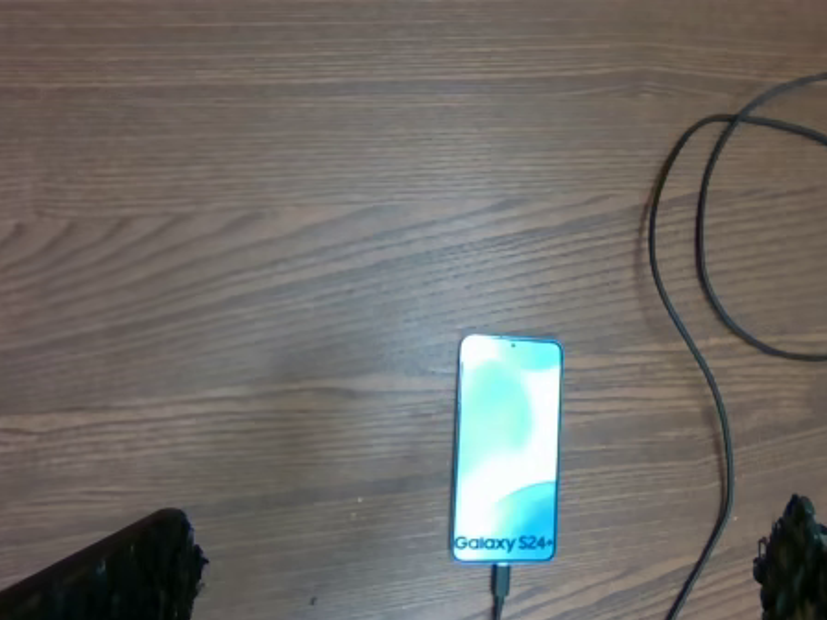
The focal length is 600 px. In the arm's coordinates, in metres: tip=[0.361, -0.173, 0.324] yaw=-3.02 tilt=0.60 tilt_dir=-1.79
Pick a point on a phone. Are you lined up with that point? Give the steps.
Phone: at (510, 366)
Where the gripper would land if it went straight down: (381, 429)
Offset right in the image ≈ 0.090 m
Offset up in the image ≈ 0.045 m
Image right, in the arm's axes = (cos(yaw), sin(yaw)) = (cos(-3.02), sin(-3.02)) = (-0.993, -0.121)
Image up, in the arm's axes = (-sin(yaw), cos(yaw)) = (0.121, -0.993)
Move = offset right × image right + offset up × image up = 0.090 × (-0.993, -0.121) + 0.045 × (0.121, -0.993) = (-0.084, -0.056) m
Target = tip + move = (0.361, -0.173) + (-0.084, -0.056) = (0.277, -0.229) m
Distance to move = √((-0.084)² + (-0.056)²) = 0.101 m
Lined up (within 0.02 m)? 0.101 ≥ 0.02, so no
